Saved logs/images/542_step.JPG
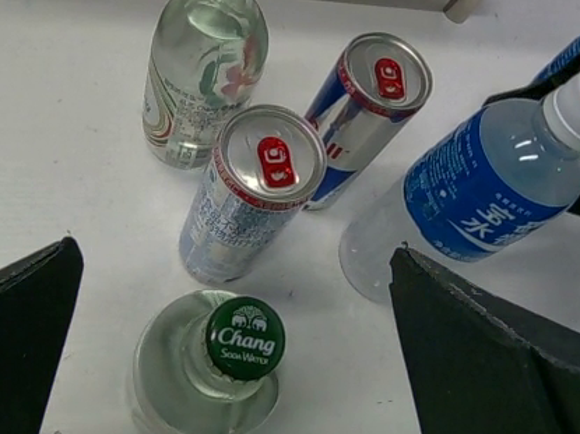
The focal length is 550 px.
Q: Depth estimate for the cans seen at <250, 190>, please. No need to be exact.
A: ~0.24 m
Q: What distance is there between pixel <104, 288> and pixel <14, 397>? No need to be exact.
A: ~0.23 m
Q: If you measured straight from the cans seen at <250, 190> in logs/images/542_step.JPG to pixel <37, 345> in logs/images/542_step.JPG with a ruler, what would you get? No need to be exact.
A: ~0.13 m
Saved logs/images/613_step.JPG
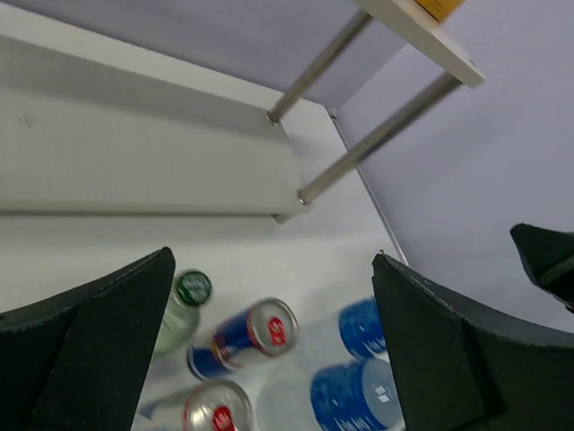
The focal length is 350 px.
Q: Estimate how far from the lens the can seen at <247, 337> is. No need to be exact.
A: ~0.30 m
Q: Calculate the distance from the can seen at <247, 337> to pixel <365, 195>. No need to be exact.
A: ~0.58 m
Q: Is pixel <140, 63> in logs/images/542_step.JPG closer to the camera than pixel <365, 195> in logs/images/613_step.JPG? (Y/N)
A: Y
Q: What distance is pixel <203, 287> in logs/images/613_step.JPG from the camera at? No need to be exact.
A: ~0.25 m
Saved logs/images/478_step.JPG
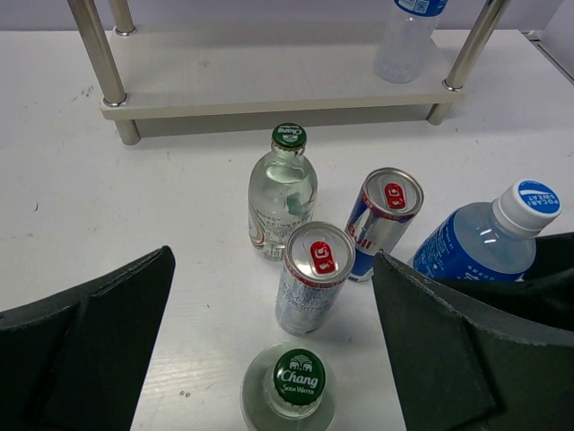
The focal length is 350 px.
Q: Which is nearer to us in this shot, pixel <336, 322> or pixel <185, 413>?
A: pixel <185, 413>
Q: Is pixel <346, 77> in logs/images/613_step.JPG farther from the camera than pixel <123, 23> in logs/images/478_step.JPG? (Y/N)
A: Y
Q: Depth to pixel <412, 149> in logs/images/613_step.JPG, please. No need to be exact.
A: ~0.84 m
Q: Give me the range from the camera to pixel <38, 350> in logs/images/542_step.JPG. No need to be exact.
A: ~0.12 m
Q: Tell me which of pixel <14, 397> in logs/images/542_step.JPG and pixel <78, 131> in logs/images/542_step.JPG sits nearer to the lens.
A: pixel <14, 397> in logs/images/542_step.JPG
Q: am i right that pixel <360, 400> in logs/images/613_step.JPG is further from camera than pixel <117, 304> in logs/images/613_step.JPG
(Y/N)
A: Y
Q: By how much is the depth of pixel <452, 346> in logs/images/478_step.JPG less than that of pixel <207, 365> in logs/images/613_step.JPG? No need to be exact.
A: 0.27 m
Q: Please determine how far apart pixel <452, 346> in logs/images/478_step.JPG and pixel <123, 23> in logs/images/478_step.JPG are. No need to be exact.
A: ~0.59 m
